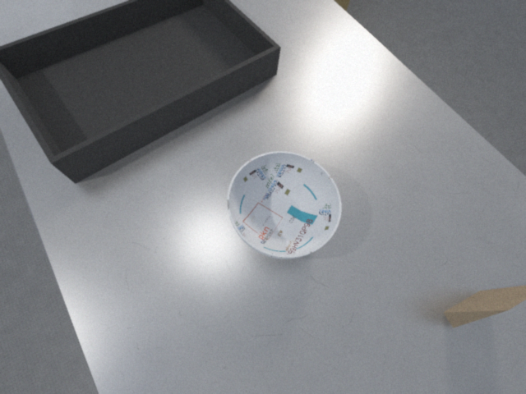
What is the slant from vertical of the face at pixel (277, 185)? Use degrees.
~51°

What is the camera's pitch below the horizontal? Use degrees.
~66°

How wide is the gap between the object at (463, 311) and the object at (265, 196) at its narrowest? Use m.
~0.145 meters

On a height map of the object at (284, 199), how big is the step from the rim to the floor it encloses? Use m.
~0.047 meters

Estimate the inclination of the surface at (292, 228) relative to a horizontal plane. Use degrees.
~1°

